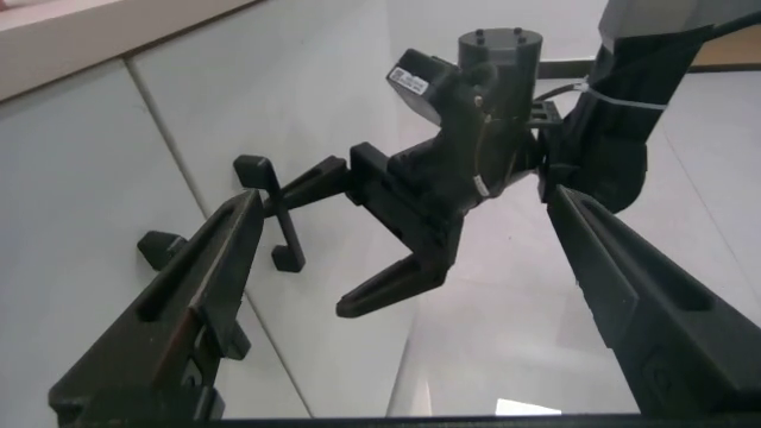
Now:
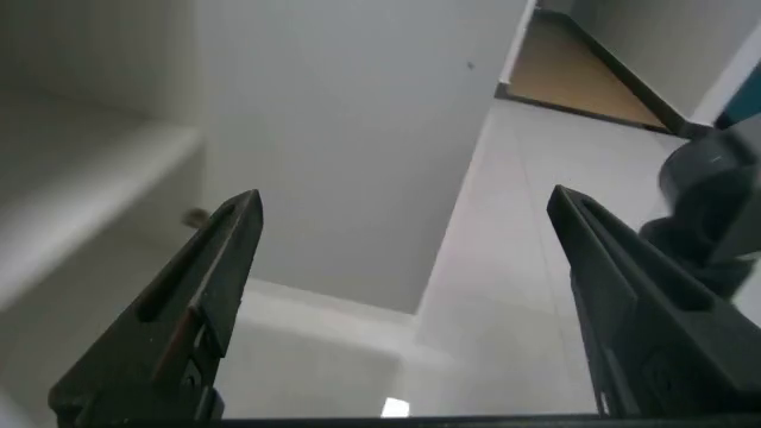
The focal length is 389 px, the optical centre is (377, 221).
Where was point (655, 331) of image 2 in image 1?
on the gripper
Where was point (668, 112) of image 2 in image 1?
out of view
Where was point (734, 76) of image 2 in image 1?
out of view
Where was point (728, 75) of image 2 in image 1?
out of view
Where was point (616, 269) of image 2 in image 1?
on the gripper
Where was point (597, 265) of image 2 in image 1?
on the gripper
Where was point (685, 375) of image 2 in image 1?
on the gripper
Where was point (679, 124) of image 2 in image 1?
out of view
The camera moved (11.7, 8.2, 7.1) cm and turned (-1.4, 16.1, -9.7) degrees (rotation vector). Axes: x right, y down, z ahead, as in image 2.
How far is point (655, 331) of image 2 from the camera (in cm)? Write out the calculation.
Match in image 1: it moves with the camera, so can't triangulate
Depth ≈ 7.8 cm
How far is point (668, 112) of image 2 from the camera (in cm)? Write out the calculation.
Match in image 1: out of view, so can't triangulate
Depth ≈ 189.5 cm
